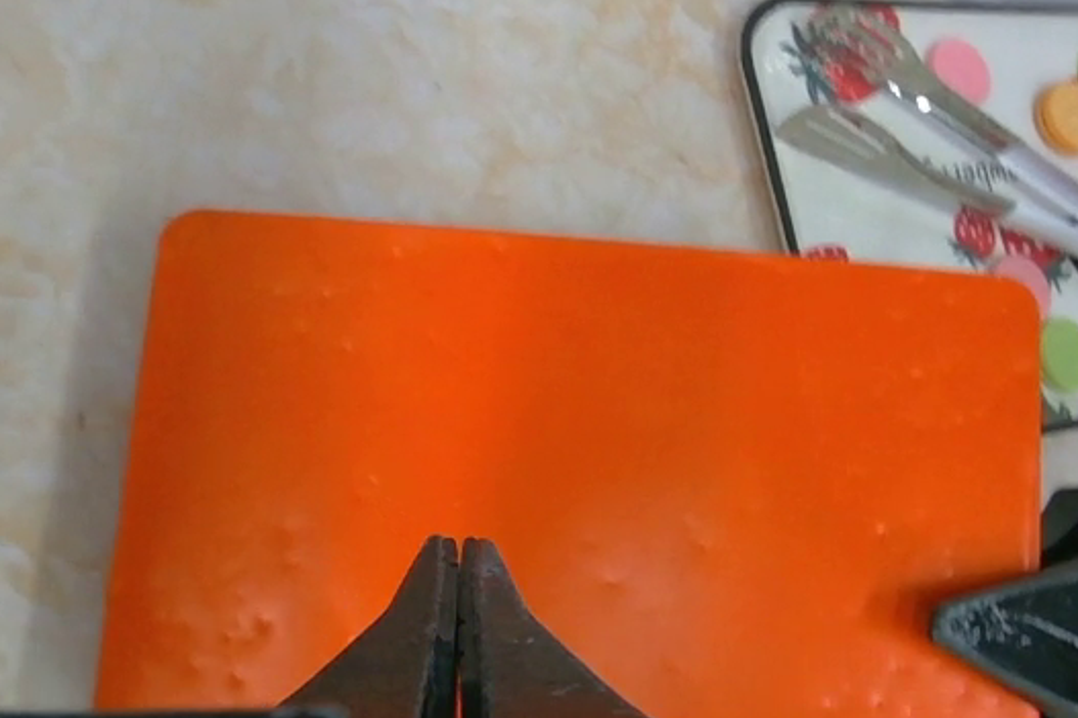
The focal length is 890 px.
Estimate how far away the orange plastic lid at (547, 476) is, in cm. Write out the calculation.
True span: about 31.6 cm
Edges: (131, 459), (1039, 498)
Span in pixels = sqrt((1039 - 131)^2 + (498 - 459)^2) = 909 px
Depth = focal length * true span / span in pixels = 890 * 31.6 / 909 = 30.9 cm
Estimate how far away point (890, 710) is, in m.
0.295
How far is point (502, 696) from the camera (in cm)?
8.2
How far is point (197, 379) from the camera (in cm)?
29.8
